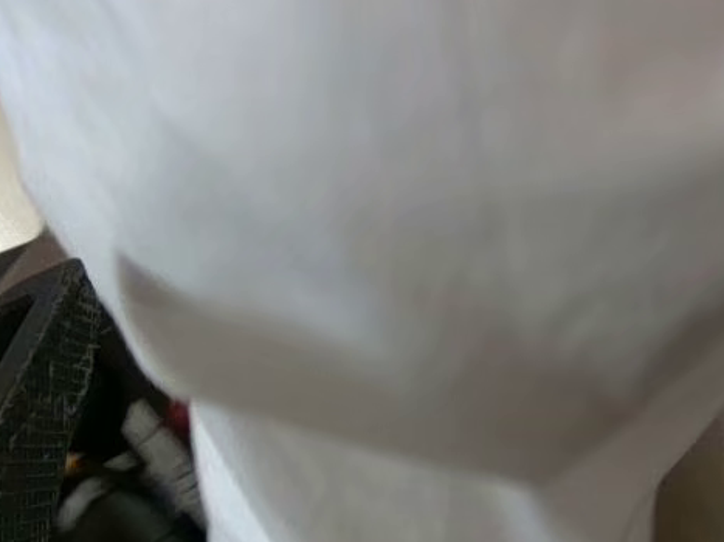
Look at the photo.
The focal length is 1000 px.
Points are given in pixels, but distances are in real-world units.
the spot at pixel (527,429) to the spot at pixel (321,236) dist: 4.2 cm
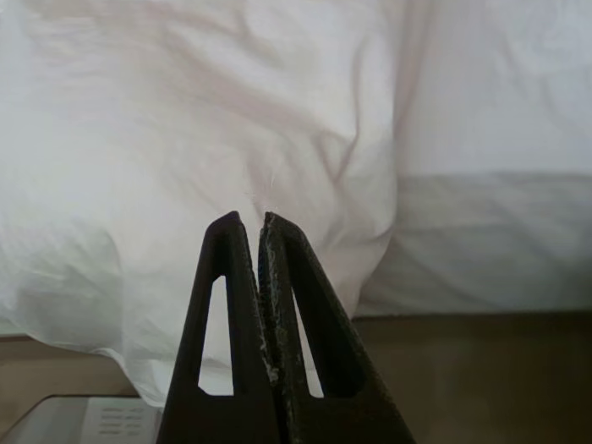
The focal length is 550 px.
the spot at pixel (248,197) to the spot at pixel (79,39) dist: 21.2 cm
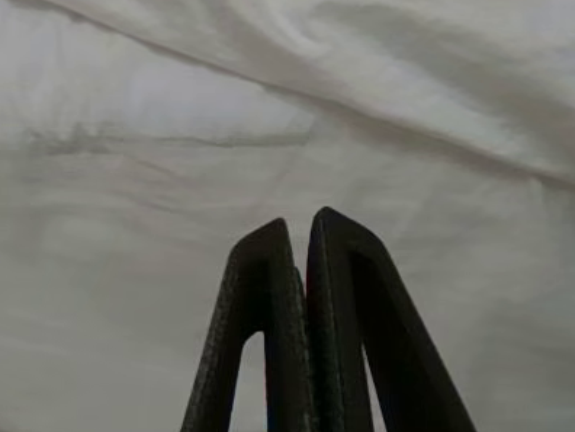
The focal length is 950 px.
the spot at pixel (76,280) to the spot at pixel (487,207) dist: 23.1 cm
